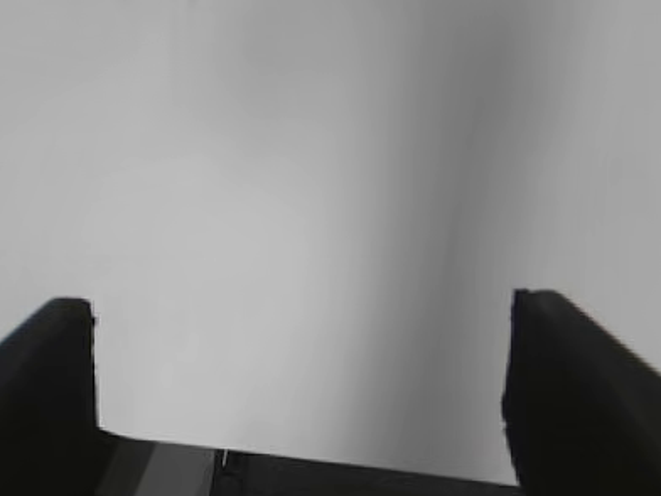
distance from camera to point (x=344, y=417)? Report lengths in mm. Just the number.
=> 348
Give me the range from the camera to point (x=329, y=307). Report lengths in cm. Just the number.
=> 33.7
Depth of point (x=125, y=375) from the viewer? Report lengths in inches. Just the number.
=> 13.4
